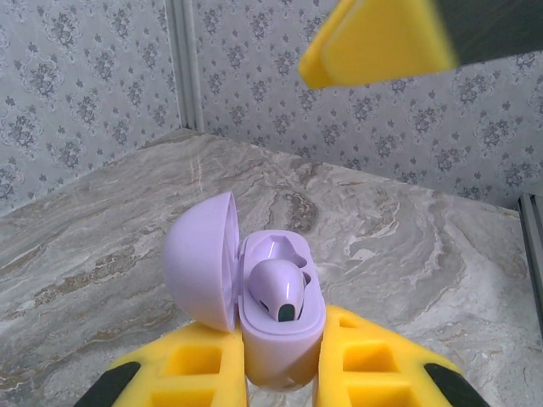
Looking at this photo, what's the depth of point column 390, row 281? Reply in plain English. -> I'd estimate 40.9 centimeters.
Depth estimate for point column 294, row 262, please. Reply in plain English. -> Estimated at 8.5 centimeters.
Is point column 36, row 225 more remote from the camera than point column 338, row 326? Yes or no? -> Yes
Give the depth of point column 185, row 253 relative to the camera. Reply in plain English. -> Point column 185, row 253 sits about 6.6 centimeters away.
